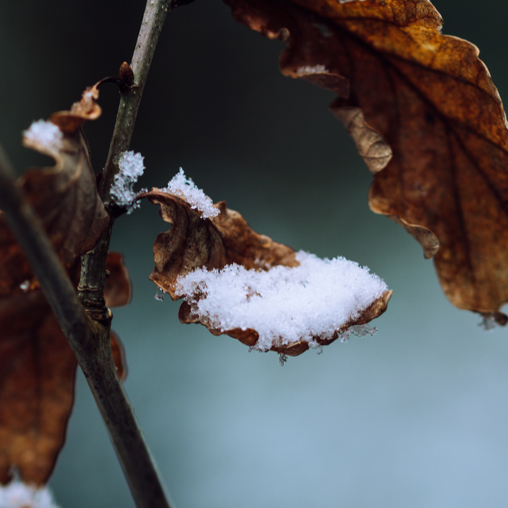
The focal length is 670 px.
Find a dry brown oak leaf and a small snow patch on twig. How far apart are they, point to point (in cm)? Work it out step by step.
Dry brown oak leaf: pixel (223, 251), depth ≈ 12.8 cm
Small snow patch on twig: pixel (128, 180), depth ≈ 11.4 cm
Offset across the image ≈ 2.0 cm
Depth offset = 12.8 - 11.4 = 1.4 cm
Distance = √(offset across the image² + depth offset²) = √(2.0² + 1.4²) = 2.4 cm
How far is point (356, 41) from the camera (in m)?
0.136
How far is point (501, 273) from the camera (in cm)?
14.3
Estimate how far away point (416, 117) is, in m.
0.141
